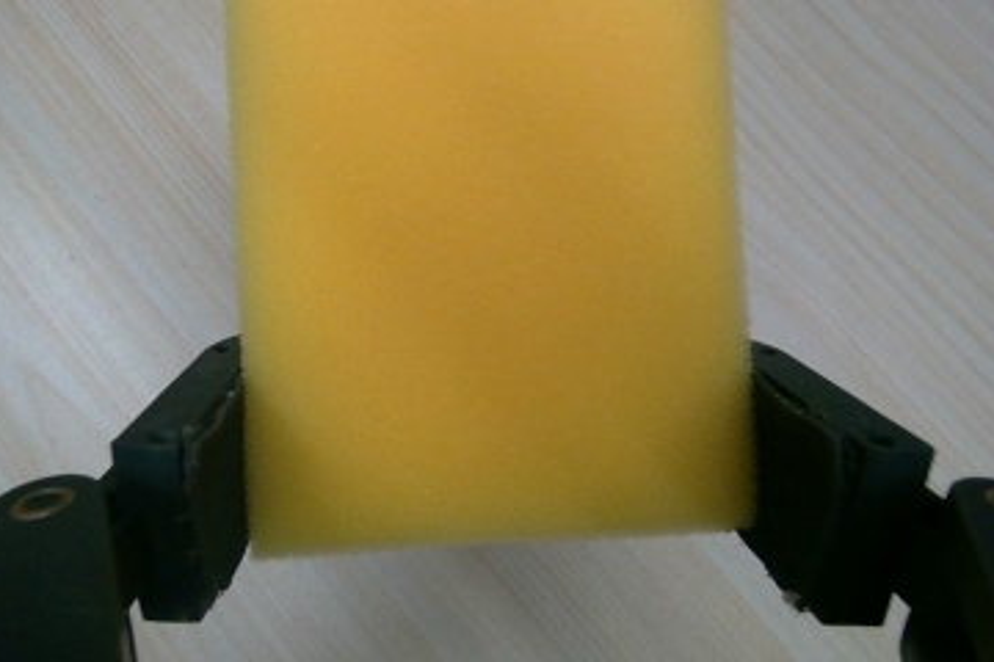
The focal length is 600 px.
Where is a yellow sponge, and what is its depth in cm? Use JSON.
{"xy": [495, 359], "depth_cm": 7.9}
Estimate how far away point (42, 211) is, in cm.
19.3
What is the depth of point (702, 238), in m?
0.08
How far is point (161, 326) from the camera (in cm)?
18.8
